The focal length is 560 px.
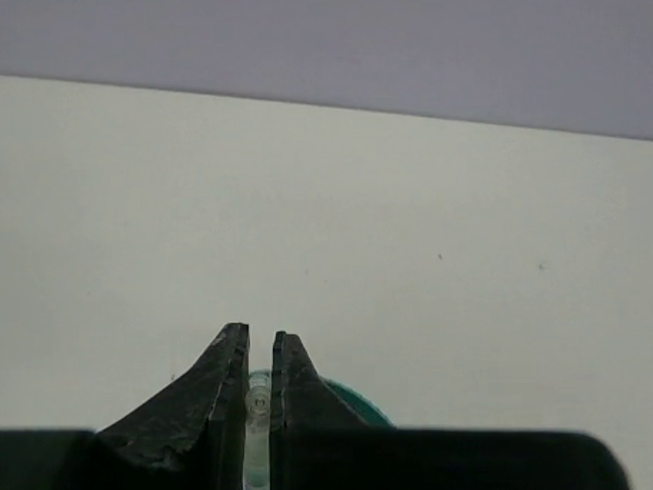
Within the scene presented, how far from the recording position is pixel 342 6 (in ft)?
1.443

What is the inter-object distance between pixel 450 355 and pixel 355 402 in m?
0.141

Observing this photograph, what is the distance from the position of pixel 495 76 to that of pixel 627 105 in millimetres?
126

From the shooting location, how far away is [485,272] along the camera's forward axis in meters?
0.450

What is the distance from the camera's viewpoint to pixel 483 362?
410 millimetres

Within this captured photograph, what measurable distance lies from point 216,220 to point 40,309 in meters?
0.146

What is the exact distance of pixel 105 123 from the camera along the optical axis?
0.479 m

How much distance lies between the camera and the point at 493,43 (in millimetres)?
467

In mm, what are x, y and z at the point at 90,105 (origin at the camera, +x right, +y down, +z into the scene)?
(-208, -124, 488)

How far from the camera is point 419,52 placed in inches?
18.67

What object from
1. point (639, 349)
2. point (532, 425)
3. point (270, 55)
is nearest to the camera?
point (532, 425)

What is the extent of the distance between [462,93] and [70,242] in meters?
0.353

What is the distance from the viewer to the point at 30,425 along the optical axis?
1.127 ft

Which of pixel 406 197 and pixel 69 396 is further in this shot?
pixel 406 197

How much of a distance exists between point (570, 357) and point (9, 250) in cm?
42.6

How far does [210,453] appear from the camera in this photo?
0.227 feet

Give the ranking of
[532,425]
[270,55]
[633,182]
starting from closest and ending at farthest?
[532,425] → [270,55] → [633,182]

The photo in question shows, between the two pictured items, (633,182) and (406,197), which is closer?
(406,197)

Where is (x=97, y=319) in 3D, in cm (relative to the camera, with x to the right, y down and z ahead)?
(-16.3, 5.3, 38.7)

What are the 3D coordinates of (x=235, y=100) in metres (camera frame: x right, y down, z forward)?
(-0.083, -0.130, 0.510)

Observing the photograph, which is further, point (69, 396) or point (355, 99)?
point (355, 99)

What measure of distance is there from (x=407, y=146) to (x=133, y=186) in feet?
0.781

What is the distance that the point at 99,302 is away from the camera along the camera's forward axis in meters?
0.394
